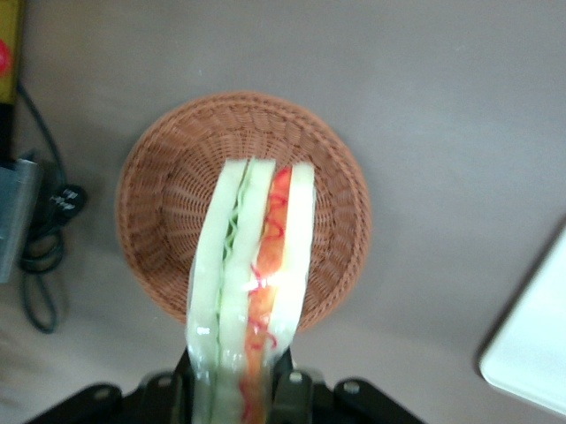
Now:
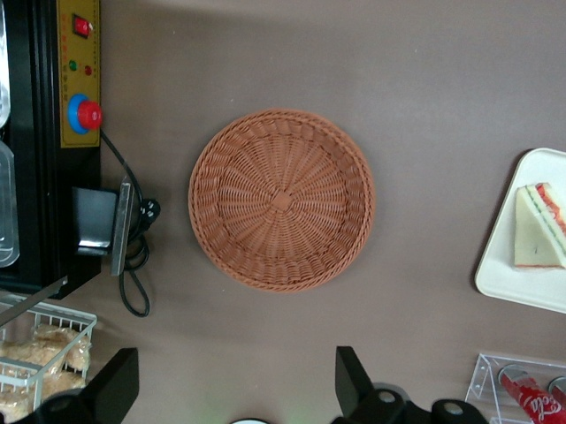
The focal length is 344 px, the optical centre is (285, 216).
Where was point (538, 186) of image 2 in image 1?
out of view
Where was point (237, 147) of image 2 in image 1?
[196, 138]
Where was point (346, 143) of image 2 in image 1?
[342, 158]
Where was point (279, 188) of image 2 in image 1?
hidden
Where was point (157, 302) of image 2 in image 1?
[69, 318]
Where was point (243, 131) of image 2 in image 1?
[204, 116]
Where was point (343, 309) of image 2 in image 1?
[304, 368]
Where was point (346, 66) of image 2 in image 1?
[361, 53]
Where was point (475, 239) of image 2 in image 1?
[490, 311]
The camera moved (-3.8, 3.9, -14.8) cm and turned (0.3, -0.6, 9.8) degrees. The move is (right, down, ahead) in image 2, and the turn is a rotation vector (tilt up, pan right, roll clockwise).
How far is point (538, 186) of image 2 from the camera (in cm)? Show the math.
In image 1: out of view, so can't triangulate
Depth ~ 56.5 cm
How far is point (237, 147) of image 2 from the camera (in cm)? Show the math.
In image 1: (196, 138)
Lens distortion: small
Without the rotation = (196, 138) rotated by (-0.3, 0.6, -9.8) degrees = (188, 156)
Disparity in x = 188 - 237 = -49 px
Pixels from centre = 188 - 285 = -97 px
Depth = (focal length * move right - pixels from centre * move ahead) / disparity = (344 * (-3.8) - (-97) * (-14.8)) / (-49) = (-1307.2 - 1435.6) / (-49) = -2742.8 / (-49) = 56.0 cm
